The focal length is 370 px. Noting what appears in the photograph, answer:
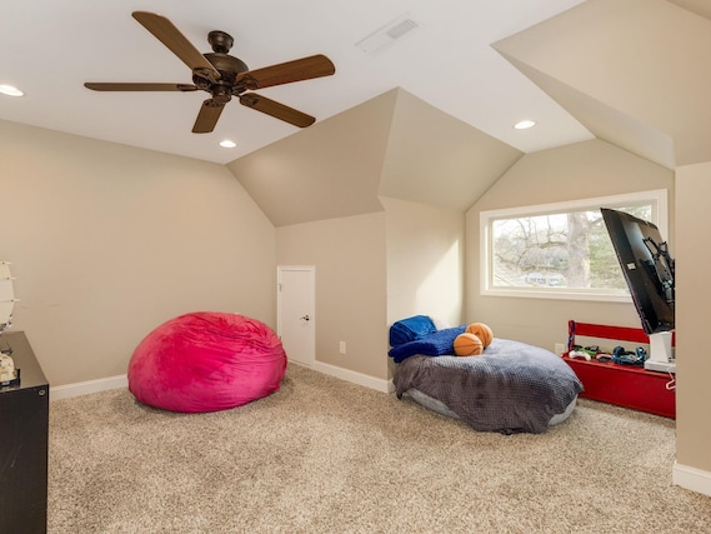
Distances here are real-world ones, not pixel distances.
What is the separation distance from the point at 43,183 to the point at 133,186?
74 cm

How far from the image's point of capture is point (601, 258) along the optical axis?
392 centimetres

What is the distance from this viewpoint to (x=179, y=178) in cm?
409

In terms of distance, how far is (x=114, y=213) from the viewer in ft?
12.0

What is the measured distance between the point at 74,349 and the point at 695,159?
16.2 ft

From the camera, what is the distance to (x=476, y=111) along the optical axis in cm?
303

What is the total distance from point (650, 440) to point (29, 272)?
5.17 metres

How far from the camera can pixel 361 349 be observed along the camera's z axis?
12.7 feet

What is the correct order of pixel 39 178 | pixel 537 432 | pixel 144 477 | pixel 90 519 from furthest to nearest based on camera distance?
pixel 39 178, pixel 537 432, pixel 144 477, pixel 90 519

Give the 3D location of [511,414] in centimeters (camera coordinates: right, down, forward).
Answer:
(115, 109, 275)

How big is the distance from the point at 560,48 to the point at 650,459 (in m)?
2.56

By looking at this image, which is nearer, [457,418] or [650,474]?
[650,474]

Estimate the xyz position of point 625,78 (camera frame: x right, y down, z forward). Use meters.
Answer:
(1.41, -0.99, 1.98)

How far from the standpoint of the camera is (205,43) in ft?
6.87

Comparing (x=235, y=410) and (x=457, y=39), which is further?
(x=235, y=410)

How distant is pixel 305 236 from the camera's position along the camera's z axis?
453cm

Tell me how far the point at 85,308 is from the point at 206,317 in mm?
1180

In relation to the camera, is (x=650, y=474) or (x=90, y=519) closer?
(x=90, y=519)

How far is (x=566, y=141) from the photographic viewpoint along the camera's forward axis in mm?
3821

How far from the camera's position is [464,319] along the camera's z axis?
4.75m

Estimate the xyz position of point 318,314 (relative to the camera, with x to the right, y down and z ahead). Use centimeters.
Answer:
(-46, 57, 437)

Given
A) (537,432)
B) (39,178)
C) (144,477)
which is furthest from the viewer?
(39,178)

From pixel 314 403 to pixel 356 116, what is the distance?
2.51 metres
